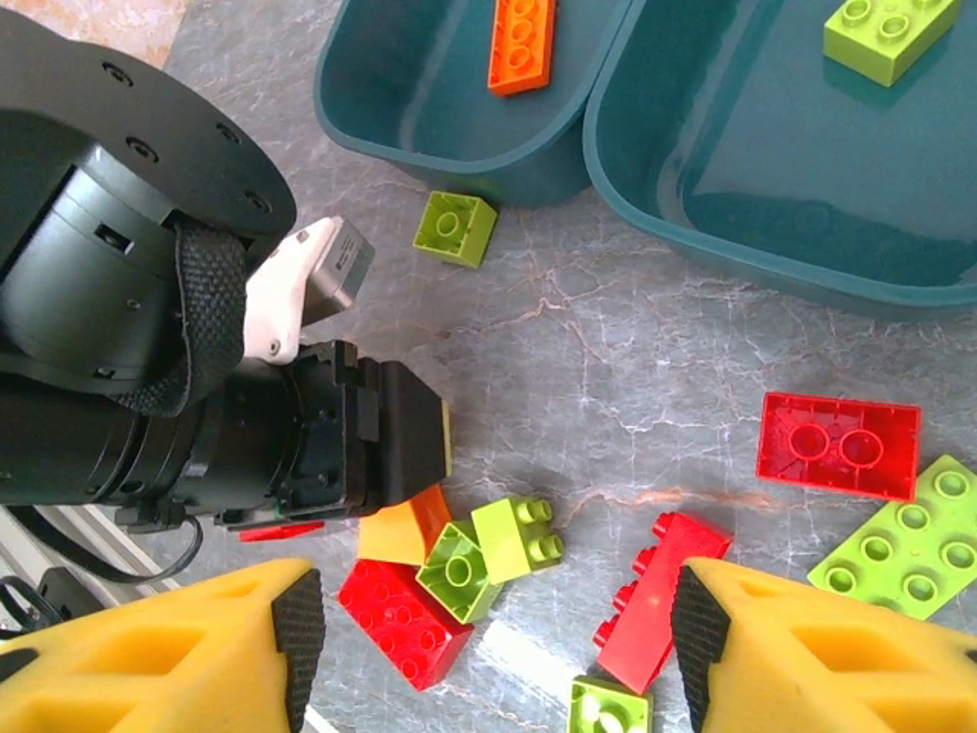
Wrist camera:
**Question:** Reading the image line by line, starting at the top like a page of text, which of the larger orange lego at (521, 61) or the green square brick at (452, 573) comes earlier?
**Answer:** the larger orange lego

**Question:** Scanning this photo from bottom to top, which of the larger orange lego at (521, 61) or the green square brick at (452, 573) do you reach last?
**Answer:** the larger orange lego

